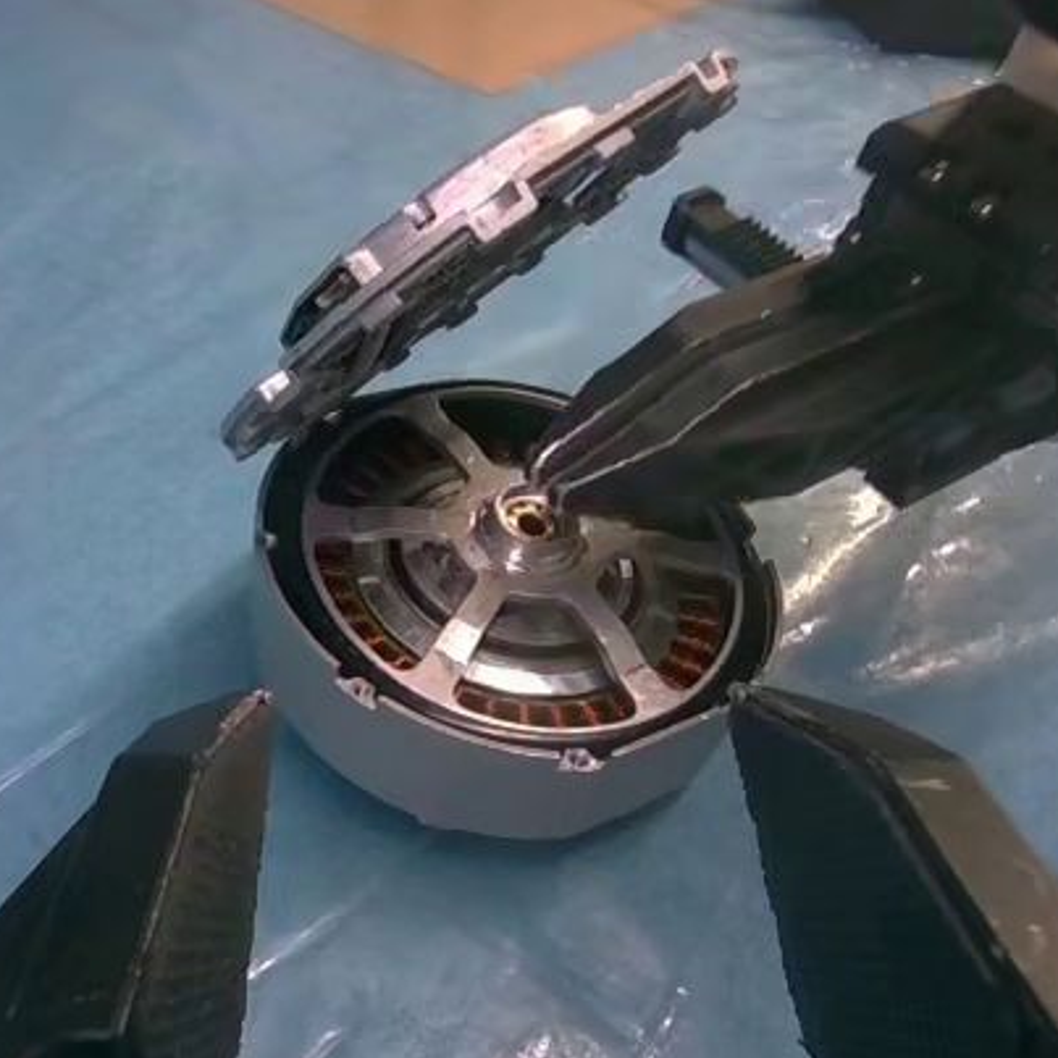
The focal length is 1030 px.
is the housing down or up from the rotor in the photo? one word answer Answer: down
Tell me the move, in the camera's own directions (left/right, up/down, forward/back), that brings the housing at pixel 437,754 to where the lid at pixel 463,227 is. Roughly is fine. Answer: right 0 cm, up 7 cm, back 3 cm
